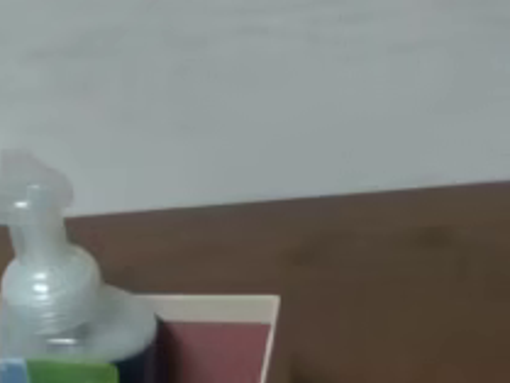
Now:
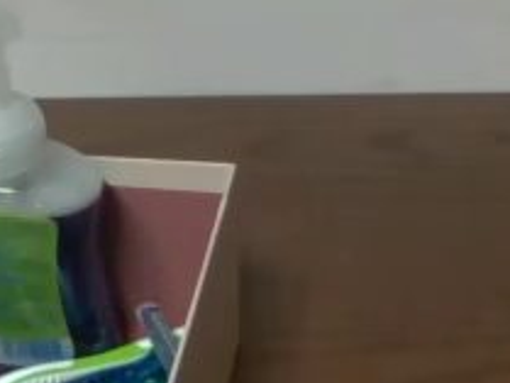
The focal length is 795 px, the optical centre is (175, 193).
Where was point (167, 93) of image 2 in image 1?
[210, 203]
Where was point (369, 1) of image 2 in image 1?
[397, 103]
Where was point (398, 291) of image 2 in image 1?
out of view
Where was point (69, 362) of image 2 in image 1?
out of view
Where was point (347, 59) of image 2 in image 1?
[382, 158]
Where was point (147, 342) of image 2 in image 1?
out of view
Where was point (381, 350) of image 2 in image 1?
out of view
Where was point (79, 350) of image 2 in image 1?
out of view
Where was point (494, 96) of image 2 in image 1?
out of view
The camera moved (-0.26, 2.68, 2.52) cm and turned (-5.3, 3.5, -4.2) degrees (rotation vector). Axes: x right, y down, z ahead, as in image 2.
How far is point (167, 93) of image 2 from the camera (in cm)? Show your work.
Match in image 1: (210, 203)
Lens distortion: small
Corrected for the turn = (210, 203) rotated by (5.3, -3.5, 4.2) degrees = (163, 130)
Shift in y = 130 − 93 = 37 px
Pixels from centre = 130 − 193 = -63 px
Depth = (focal length × move down − pixels from centre × move ahead) / shift = (795 × 2.68 − (-63) × 2.52) / 37 = (2130.6 − (-158.76)) / 37 = 2289.36 / 37 = 61.9 cm
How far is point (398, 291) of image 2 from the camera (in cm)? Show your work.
Match in image 1: out of view, so can't triangulate
Depth ≈ 39.6 cm
